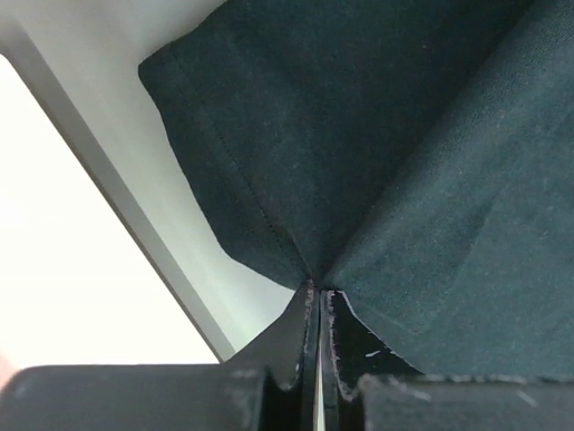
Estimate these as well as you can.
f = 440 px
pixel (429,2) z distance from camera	20.1 cm
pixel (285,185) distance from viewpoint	22.8 cm
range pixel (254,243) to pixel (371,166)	7.6 cm
